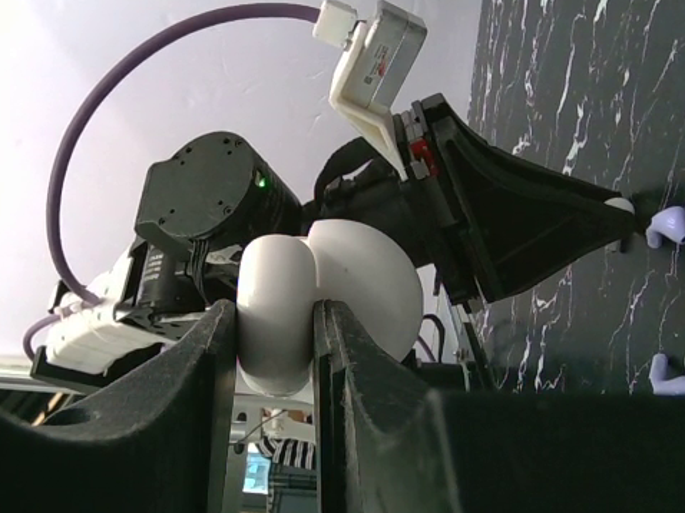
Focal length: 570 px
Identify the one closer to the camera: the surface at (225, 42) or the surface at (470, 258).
the surface at (470, 258)

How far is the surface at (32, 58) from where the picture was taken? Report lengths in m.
0.780 m

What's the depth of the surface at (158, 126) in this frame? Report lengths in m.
0.819 m

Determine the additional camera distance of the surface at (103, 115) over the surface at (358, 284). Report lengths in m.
0.657 m

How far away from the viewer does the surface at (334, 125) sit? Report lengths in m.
0.809 m

